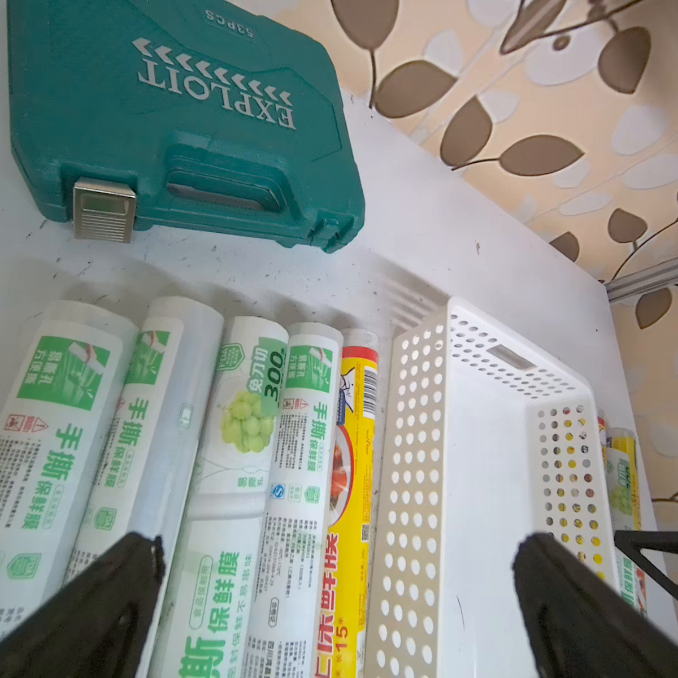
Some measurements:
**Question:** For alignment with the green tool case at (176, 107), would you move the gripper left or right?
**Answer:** left

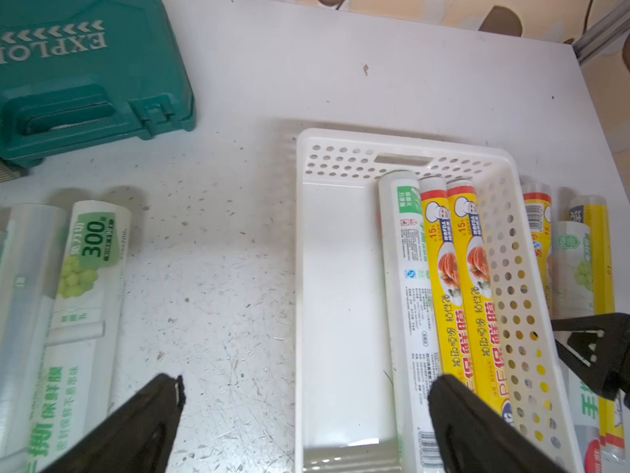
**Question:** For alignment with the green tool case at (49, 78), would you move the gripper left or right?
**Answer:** left

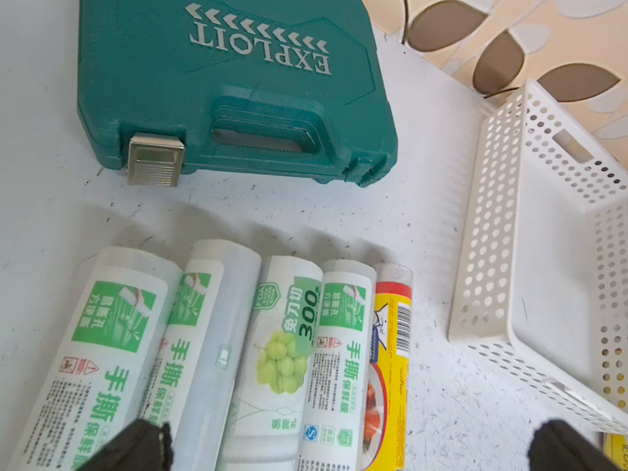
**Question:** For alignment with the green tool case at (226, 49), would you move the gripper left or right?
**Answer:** left

